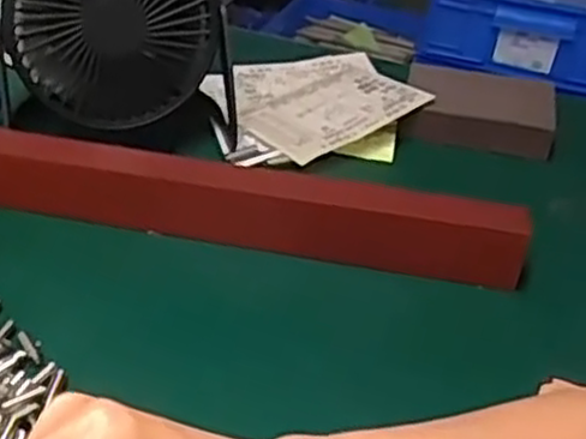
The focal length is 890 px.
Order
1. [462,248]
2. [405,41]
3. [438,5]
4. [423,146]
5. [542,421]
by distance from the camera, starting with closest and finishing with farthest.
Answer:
[542,421], [462,248], [423,146], [438,5], [405,41]

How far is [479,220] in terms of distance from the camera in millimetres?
455

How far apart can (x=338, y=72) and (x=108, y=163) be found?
22.8cm

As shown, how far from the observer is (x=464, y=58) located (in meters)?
1.287

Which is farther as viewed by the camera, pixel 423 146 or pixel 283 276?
pixel 423 146

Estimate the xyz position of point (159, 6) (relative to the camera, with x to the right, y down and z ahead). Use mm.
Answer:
(-80, -128, 524)

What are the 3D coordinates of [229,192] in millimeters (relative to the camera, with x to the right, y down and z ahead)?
(-33, -14, 467)

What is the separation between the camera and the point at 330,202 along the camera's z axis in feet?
1.513

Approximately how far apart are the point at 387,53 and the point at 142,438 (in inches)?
61.03

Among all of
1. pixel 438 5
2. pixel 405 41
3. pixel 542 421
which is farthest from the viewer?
pixel 405 41

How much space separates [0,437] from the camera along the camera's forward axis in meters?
0.354

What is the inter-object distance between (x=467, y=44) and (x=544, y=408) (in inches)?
39.74

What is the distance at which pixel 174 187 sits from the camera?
471mm

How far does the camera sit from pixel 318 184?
1.536 feet

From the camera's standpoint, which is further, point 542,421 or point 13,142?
point 13,142

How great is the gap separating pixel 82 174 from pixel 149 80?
0.088 metres

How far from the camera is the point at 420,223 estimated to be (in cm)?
45.6

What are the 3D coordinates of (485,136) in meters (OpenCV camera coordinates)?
(0.123, -0.054, 0.578)

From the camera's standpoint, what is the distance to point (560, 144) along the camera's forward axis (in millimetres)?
570

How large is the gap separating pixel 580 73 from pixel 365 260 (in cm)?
87.0

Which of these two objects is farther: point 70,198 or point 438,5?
point 438,5

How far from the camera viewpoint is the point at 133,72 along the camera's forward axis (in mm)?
529

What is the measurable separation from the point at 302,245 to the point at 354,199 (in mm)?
40
